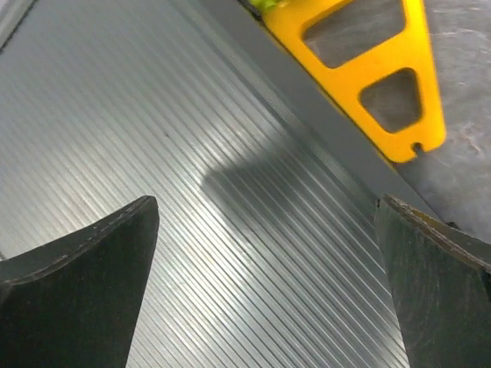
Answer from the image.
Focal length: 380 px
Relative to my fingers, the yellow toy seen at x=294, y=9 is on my right.
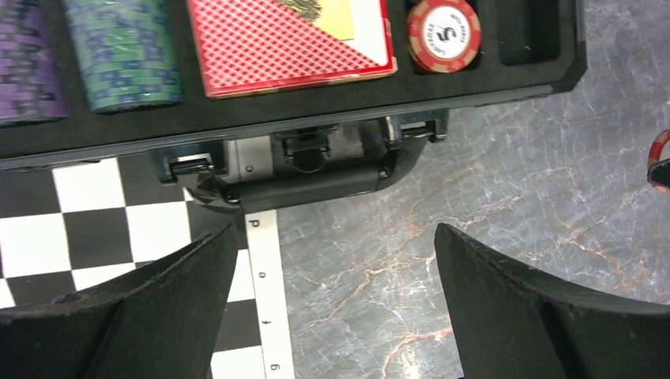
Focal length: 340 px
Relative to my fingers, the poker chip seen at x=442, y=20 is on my right.
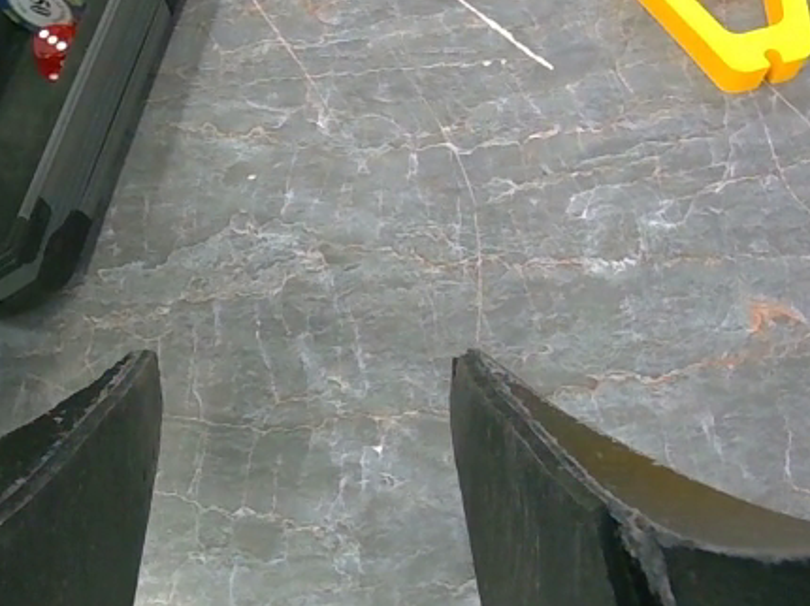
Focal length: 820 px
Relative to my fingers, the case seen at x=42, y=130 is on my left.
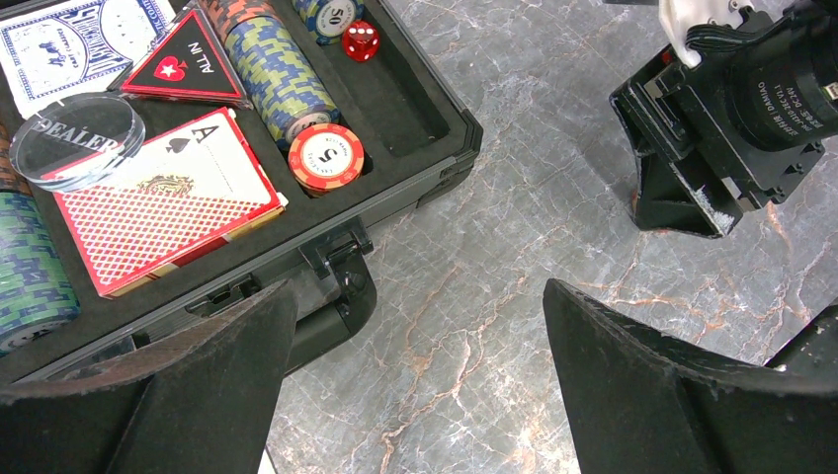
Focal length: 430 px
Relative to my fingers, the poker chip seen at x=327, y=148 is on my left.
